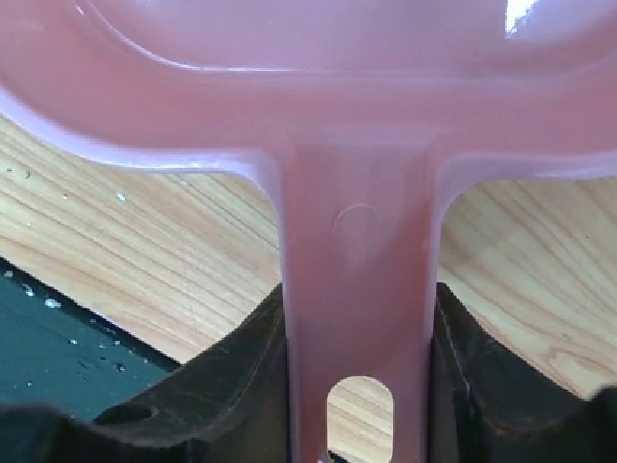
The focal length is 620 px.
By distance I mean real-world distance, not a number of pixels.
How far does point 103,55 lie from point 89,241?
6.0cm

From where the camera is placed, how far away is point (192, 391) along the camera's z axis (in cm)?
8.6

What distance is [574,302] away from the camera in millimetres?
154

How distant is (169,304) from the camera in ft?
0.560

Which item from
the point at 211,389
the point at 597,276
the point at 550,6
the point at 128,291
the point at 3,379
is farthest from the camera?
the point at 3,379

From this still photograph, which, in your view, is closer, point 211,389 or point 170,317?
point 211,389

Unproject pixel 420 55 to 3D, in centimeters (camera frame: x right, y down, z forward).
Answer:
(2.1, -3.3, 11.7)

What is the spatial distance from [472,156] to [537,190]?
0.161ft

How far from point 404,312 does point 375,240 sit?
14 mm

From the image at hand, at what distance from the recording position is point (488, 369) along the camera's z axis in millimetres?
90

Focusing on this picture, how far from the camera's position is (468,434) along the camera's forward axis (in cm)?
8.1

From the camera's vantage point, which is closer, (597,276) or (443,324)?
(443,324)

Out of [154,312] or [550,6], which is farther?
[154,312]

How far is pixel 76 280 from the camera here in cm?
17.0

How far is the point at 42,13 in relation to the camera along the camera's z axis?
0.367 feet

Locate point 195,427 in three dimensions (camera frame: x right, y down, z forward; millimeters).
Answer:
(-12, 22, 70)

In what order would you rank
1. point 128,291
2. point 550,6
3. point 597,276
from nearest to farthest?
point 550,6 < point 597,276 < point 128,291

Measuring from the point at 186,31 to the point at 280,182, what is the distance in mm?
40

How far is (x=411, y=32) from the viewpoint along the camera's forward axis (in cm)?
11.5

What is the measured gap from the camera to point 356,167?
4.02 inches

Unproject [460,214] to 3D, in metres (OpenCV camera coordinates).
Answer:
(0.036, -0.004, 0.144)

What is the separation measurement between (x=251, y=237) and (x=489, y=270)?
59mm

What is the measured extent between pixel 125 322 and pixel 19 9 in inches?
3.64
